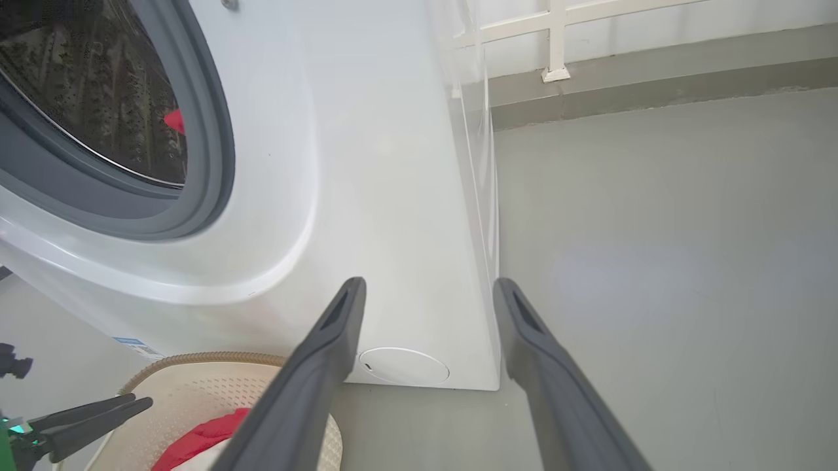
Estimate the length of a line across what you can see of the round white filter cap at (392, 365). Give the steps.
Actual span ≈ 10.1 cm
Edges: (363, 364), (448, 369)
Span in pixels = √((448 − 363)² + (369 − 364)²) = 85 px
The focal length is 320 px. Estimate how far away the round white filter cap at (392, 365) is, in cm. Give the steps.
Depth = focal length × actual span / span in pixels = 320 × 10.1 / 85 = 38.0 cm
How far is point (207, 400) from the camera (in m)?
0.428
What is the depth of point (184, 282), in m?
0.334
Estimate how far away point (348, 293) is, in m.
0.099
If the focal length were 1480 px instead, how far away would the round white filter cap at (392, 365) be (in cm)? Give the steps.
Depth = focal length × actual span / span in pixels = 1480 × 10.1 / 85 = 175.9 cm
